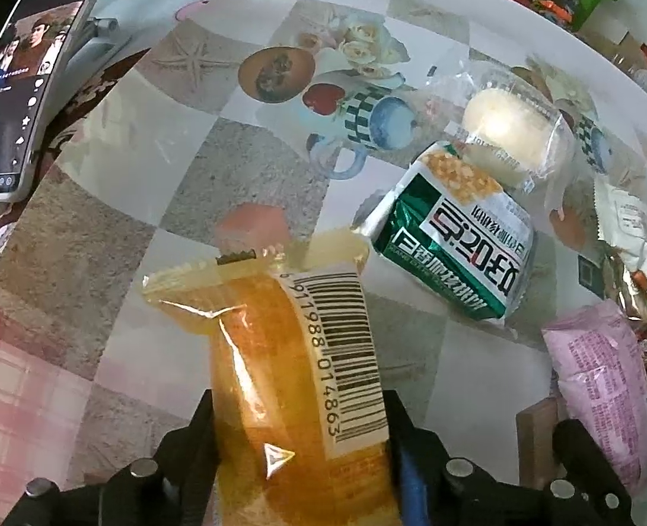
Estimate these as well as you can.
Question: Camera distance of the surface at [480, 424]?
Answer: Around 12.7 centimetres.

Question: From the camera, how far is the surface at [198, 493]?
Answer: Around 6.7 centimetres.

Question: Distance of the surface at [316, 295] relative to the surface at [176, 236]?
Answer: Around 8.0 centimetres.

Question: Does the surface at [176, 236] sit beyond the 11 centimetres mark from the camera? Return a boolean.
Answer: True

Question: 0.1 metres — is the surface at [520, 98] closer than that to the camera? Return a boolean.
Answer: False

